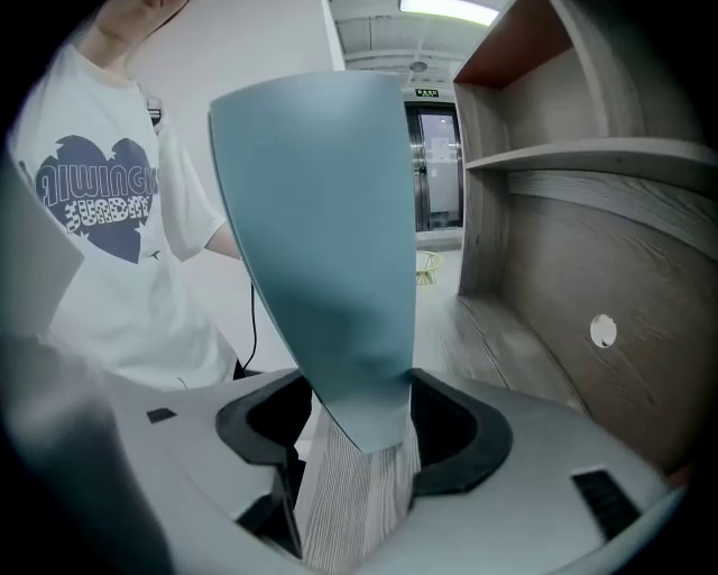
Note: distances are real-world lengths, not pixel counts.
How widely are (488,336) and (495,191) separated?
337 millimetres

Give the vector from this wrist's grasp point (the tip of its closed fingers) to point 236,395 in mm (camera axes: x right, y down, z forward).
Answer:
(-48, -4, -50)

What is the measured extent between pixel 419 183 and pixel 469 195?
3260 mm

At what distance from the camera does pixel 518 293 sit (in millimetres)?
334

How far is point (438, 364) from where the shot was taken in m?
0.282

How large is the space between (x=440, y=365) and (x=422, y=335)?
0.279 feet

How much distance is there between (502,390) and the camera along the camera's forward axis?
60 millimetres

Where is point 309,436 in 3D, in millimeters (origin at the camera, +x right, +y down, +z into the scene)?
(-80, 232, 201)

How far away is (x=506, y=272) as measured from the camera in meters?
0.377

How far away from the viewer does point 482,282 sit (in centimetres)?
42.3

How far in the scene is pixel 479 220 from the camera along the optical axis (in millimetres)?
349

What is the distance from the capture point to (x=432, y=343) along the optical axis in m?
0.330

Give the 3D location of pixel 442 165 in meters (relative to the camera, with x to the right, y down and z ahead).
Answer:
(1.522, -2.245, 2.608)

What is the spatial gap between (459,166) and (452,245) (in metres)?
1.526

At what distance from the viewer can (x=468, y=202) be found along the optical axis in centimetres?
33.6

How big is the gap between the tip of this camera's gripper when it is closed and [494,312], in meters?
0.429

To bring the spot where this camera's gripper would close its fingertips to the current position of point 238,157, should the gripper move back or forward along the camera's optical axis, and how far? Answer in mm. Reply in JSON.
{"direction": "back", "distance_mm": 64}

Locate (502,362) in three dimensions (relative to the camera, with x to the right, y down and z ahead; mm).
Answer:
(265, 146, 248)

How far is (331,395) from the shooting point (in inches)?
3.69

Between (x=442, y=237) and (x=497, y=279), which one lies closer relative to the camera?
(x=497, y=279)

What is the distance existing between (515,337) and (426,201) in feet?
11.239

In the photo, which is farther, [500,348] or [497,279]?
[497,279]

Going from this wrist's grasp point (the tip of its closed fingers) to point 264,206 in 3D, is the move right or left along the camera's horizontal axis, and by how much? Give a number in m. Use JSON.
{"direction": "left", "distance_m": 0.028}

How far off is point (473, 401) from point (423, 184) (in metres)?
3.673

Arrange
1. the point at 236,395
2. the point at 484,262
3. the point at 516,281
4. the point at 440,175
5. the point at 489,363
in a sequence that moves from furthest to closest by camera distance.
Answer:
the point at 440,175
the point at 484,262
the point at 516,281
the point at 489,363
the point at 236,395

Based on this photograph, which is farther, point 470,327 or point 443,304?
point 443,304

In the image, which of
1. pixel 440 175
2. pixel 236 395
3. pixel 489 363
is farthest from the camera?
pixel 440 175
